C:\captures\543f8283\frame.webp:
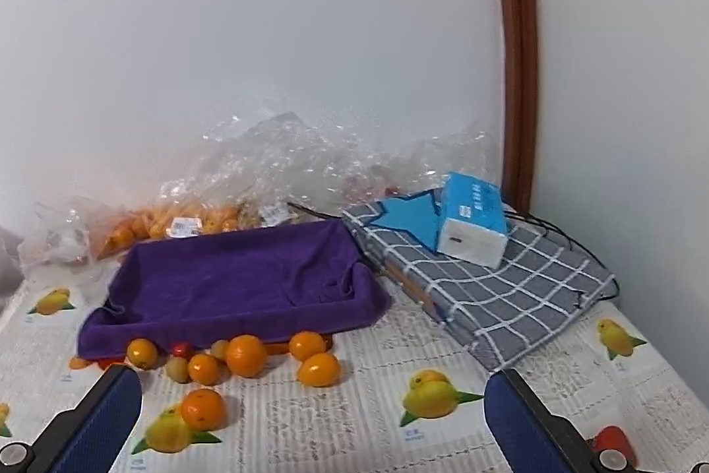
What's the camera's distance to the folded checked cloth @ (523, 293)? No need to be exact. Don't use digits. forty-five centimetres
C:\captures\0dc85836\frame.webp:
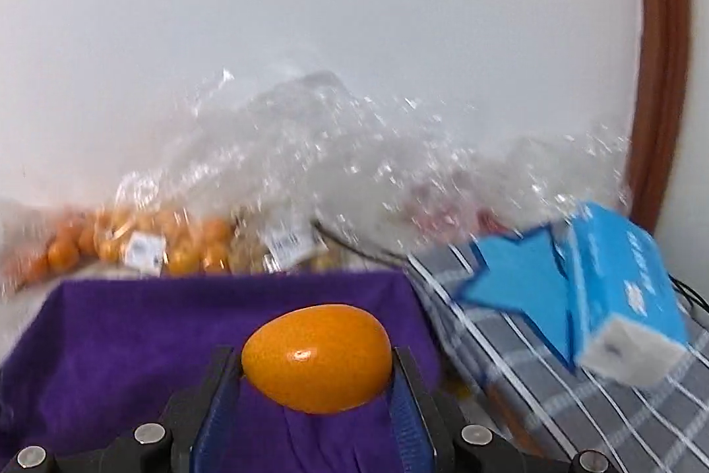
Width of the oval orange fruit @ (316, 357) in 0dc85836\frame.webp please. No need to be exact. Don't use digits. four centimetres
